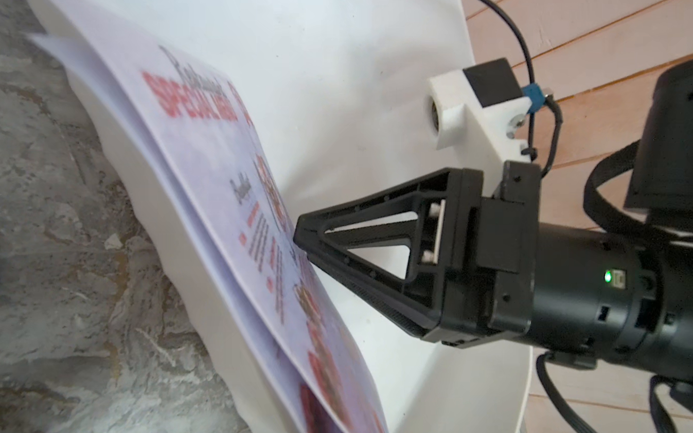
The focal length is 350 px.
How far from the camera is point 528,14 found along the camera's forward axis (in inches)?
15.78

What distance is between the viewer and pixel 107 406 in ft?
0.395

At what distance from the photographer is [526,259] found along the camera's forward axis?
0.136 m

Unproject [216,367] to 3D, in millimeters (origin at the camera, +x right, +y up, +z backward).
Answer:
(-57, -62, -143)

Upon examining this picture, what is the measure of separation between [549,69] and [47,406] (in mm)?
480

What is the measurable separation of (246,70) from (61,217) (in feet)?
0.367

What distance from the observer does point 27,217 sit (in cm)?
11.3

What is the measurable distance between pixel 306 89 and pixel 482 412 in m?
0.252

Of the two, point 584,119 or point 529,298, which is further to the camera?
point 584,119

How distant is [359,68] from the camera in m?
0.270

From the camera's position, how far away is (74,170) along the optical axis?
12.6cm

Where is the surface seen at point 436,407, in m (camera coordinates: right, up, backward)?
(0.071, -0.144, -0.268)

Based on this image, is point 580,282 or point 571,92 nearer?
point 580,282

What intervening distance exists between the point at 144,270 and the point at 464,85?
18.4cm

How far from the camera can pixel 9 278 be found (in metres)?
0.107

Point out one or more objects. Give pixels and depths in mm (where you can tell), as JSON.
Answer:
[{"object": "tray", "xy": [326, 17], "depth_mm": 246}, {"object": "special menu", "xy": [213, 166]}]

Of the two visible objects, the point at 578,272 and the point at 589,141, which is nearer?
the point at 578,272

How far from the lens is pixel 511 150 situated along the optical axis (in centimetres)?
19.1
